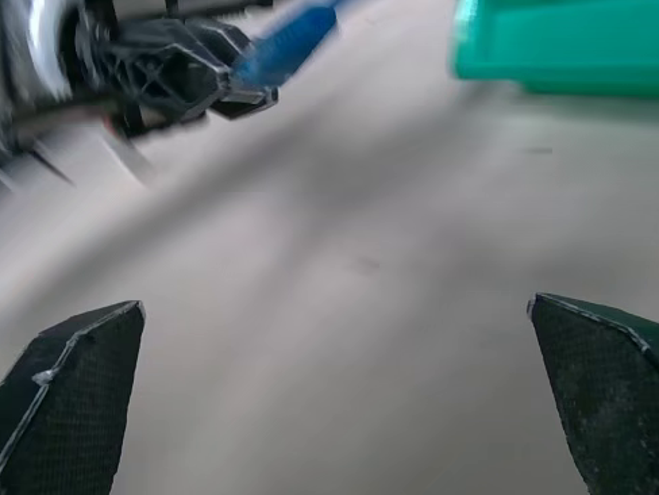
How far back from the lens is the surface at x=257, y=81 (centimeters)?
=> 13.8
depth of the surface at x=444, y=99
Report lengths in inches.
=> 10.2
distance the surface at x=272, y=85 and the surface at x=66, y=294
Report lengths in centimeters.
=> 23.6
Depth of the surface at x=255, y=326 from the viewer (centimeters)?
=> 20.2
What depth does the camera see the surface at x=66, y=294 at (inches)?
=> 12.3
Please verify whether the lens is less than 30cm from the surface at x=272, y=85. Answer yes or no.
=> yes
